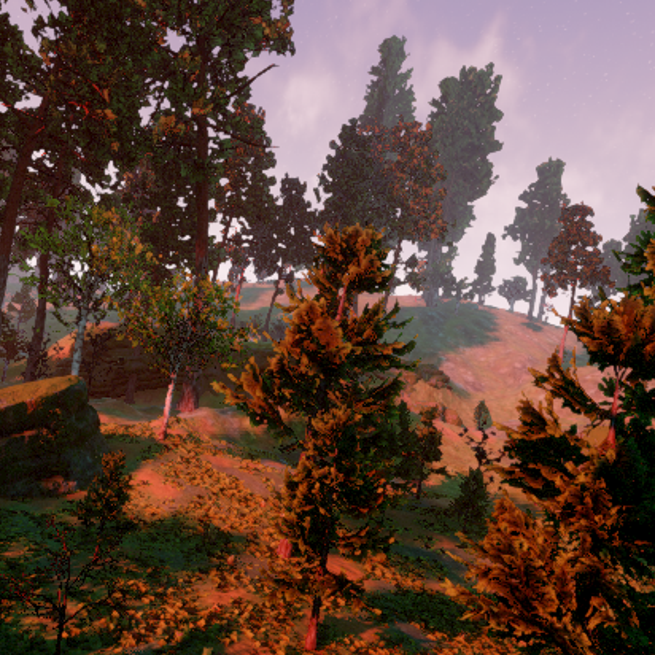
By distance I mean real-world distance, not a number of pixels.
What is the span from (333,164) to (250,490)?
172 feet

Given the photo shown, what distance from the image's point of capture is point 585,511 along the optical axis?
7.82 meters

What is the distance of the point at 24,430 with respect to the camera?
2035 centimetres

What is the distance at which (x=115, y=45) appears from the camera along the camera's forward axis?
36.2 meters

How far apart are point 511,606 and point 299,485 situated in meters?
5.71

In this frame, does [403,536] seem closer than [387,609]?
No

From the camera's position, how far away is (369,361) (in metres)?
20.3

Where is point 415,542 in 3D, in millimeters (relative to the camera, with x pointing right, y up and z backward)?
(4223, -10798, -25916)

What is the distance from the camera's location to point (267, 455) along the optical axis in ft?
123

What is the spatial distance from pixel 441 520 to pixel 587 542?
23.7 meters

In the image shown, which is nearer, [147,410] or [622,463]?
[622,463]

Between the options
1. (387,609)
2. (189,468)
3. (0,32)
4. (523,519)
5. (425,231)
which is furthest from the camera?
(425,231)

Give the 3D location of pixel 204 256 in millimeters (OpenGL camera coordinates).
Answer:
(-10971, 6147, -43560)

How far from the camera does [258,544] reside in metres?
20.4

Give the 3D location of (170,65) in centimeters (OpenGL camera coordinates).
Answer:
(-1478, 2427, -4645)

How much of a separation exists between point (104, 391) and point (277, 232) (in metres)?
31.1

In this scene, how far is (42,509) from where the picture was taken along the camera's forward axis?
62.6 feet

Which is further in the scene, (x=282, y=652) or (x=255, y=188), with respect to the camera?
(x=255, y=188)

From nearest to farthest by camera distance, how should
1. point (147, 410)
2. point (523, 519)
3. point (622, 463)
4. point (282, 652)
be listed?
1. point (622, 463)
2. point (523, 519)
3. point (282, 652)
4. point (147, 410)

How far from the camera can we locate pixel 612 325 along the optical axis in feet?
28.6

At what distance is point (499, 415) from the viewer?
68695 millimetres

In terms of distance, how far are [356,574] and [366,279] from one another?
472 inches

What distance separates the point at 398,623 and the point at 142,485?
1310cm
